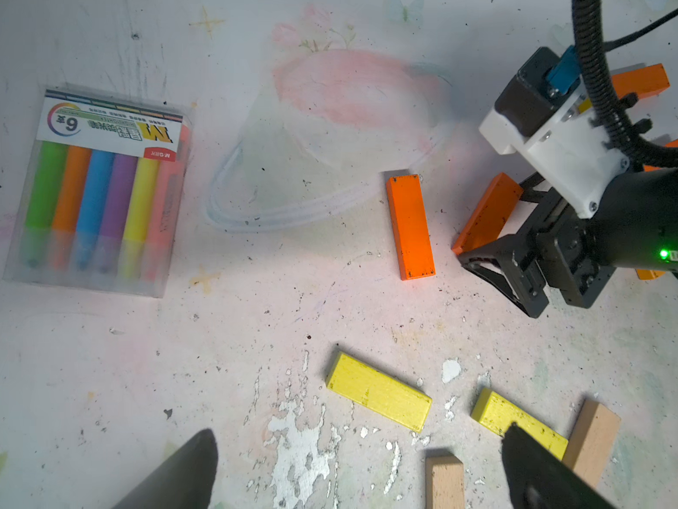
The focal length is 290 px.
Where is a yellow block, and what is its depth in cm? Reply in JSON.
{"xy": [355, 380], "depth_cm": 24.3}
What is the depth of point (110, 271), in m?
0.223
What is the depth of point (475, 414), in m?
0.265
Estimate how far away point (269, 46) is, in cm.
27.1
